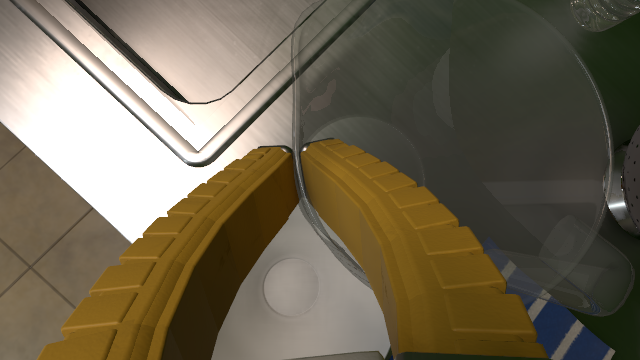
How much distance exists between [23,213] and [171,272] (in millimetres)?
1430

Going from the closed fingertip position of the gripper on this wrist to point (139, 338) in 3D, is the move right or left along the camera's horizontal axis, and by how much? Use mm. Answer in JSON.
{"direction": "left", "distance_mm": 27}

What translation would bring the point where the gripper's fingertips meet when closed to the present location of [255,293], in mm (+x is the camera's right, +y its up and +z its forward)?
(-52, -111, 173)

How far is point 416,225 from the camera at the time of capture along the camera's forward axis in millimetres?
93

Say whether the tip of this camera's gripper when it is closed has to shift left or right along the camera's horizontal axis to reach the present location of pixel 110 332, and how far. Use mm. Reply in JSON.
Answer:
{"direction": "left", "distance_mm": 33}

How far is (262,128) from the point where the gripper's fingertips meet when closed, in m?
0.217

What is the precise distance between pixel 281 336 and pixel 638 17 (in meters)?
0.555

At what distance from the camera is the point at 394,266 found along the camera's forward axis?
0.275ft

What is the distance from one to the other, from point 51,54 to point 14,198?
3.650ft

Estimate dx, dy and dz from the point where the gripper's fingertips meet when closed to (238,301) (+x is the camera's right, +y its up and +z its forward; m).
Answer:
(-0.064, -0.113, 0.155)

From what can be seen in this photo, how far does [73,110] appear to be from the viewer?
35.3 centimetres

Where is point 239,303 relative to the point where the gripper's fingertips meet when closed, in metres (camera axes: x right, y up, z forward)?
(-0.063, -0.115, 0.156)

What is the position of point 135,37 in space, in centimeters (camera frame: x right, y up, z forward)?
(-27.5, 21.2, 53.5)

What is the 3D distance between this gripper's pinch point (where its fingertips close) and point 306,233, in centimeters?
17.0

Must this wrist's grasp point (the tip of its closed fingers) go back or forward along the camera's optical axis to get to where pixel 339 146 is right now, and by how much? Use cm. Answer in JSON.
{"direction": "back", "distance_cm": 1.8}

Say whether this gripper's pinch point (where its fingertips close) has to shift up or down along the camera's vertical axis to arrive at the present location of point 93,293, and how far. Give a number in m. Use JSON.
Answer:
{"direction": "down", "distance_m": 0.030}

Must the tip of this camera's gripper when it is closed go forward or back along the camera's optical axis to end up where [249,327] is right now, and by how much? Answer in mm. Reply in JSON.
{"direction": "forward", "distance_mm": 154}

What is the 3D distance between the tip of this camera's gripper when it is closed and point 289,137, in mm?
212

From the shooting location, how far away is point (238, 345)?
0.306 metres

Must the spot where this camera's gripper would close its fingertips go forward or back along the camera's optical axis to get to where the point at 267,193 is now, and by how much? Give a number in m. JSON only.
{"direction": "back", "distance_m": 0.031}
